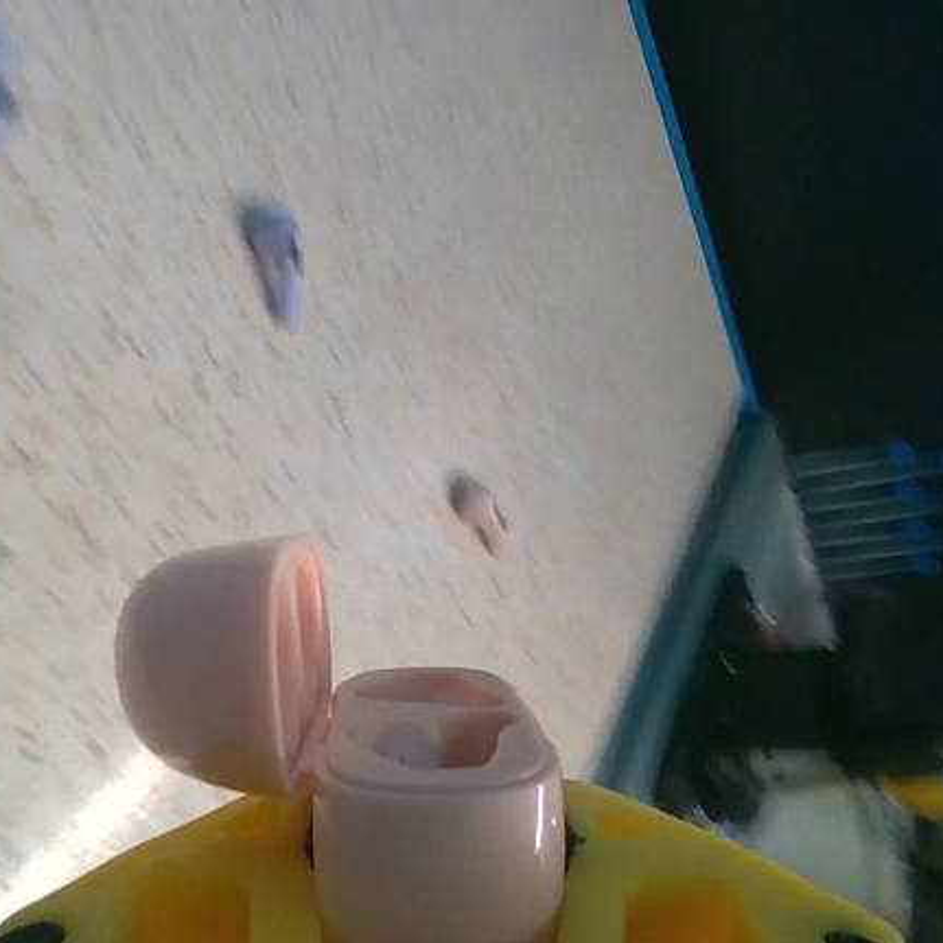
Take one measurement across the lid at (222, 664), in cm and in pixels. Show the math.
Actual size ≈ 2.0 cm
Edge pixels: (219, 548), (227, 786)
Size in pixels = sqrt((227 - 219)^2 + (786 - 548)^2) = 238 px
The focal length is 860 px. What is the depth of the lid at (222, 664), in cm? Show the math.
Depth = focal length * actual size / size in pixels = 860 * 2.0 / 238 = 7.2 cm
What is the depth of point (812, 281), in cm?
64.9
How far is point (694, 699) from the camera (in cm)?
48.1
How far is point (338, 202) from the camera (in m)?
0.28
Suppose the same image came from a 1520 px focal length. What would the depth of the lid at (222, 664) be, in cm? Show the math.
Depth = focal length * actual size / size in pixels = 1520 * 2.0 / 238 = 12.8 cm
